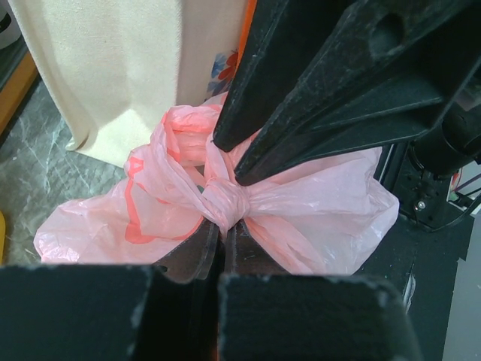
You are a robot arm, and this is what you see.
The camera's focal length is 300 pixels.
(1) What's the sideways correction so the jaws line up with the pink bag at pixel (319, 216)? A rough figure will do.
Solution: Best guess: 2 inches to the right.
